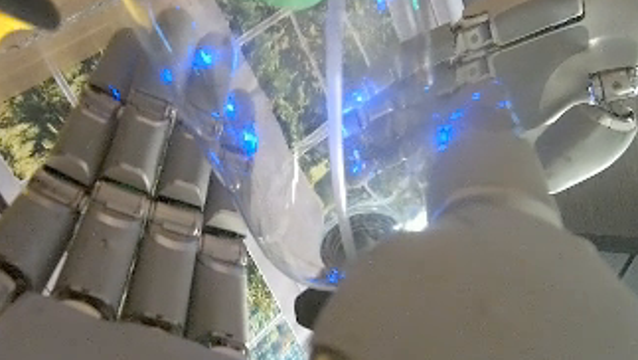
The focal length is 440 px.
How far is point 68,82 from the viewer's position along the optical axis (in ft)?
1.745

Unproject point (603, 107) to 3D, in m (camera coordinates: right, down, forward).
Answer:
(0.171, -0.039, 0.333)

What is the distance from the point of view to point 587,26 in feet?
1.050

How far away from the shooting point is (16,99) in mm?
488

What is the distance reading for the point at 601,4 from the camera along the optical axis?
314 millimetres

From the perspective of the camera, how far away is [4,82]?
14.62 inches

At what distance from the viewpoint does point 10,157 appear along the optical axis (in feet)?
1.575

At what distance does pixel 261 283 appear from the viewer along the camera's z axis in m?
0.725

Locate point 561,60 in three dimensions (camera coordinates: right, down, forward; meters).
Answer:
(0.145, -0.067, 0.329)

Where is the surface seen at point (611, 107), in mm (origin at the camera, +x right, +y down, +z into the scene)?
(174, -39, 331)

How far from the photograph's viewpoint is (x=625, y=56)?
12.67 inches

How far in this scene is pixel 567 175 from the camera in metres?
0.344
